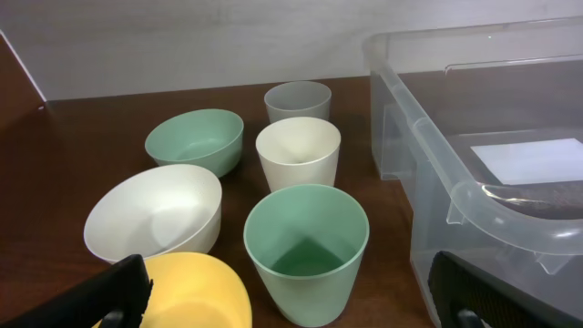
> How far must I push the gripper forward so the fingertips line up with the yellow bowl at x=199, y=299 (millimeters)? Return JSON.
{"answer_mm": 92}
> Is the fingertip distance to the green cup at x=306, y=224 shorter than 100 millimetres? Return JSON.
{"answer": false}
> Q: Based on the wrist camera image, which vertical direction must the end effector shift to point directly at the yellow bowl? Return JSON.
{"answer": "down"}
